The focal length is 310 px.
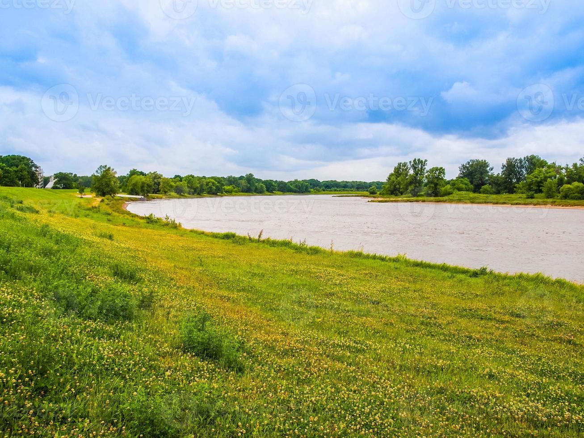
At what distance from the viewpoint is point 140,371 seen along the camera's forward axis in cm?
491

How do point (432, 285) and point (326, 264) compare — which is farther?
point (326, 264)

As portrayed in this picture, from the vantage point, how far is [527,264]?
80.8 feet

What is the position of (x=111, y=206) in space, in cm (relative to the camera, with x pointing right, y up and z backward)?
(-4298, 304, -7319)

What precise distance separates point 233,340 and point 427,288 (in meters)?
12.0

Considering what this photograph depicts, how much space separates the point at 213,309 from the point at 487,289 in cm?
1418

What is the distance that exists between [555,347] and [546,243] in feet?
111

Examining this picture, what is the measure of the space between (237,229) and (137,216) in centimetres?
2194

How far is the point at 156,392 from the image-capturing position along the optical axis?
446 centimetres

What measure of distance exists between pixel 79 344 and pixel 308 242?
29351 mm

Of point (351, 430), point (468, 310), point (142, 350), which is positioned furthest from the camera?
point (468, 310)

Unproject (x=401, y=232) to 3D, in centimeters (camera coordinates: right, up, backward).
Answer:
(1581, -197, -4428)

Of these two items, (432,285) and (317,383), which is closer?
(317,383)

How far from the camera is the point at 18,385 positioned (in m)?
3.78

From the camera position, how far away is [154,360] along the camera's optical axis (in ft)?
17.9

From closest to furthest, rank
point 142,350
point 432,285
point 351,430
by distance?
point 351,430, point 142,350, point 432,285

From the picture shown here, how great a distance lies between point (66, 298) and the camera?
21.4 feet

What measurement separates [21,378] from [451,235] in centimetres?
4539

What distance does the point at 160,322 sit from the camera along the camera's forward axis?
23.4ft

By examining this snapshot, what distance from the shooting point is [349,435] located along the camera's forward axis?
4469 mm

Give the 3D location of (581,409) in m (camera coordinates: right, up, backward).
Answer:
(5.50, -3.60, -5.81)

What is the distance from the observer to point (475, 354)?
26.5 feet
